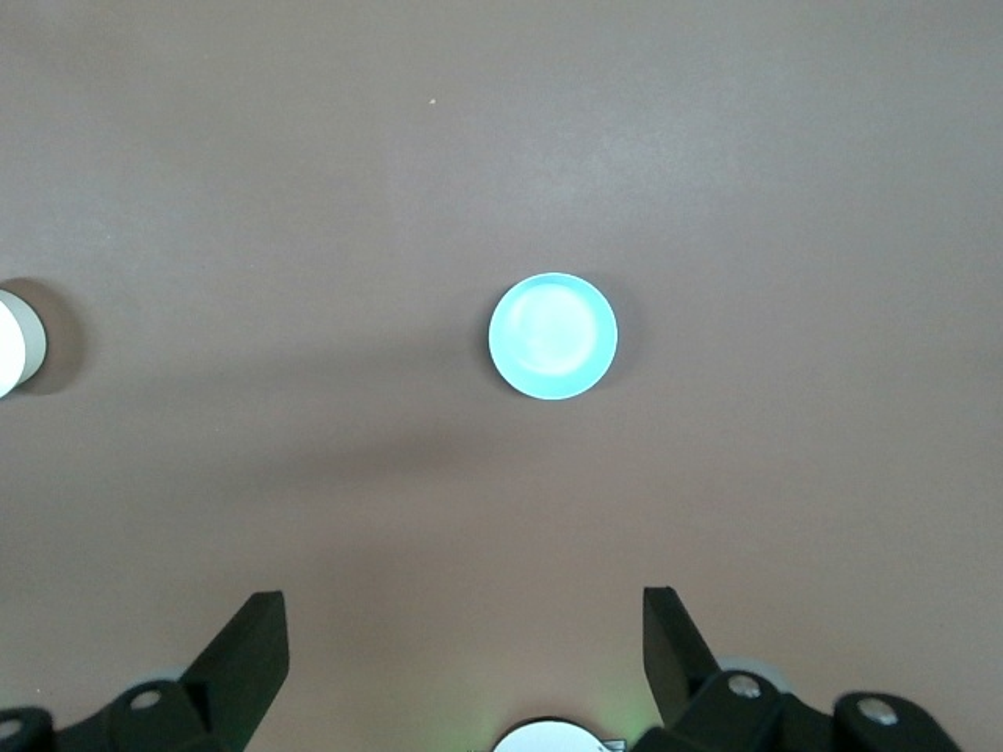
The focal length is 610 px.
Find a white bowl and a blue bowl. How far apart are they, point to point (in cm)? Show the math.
White bowl: pixel (11, 342), depth ≈ 56.2 cm
Blue bowl: pixel (554, 339), depth ≈ 60.2 cm
Gap in the image plane ≈ 51.0 cm
Depth gap = 60.2 − 56.2 = 4.0 cm
Total distance = √(gap in the image plane² + depth gap²) = √(51.0² + 4.0²) = 51.2 cm
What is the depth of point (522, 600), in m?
0.672
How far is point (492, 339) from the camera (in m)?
0.586
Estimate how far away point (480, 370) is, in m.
0.618
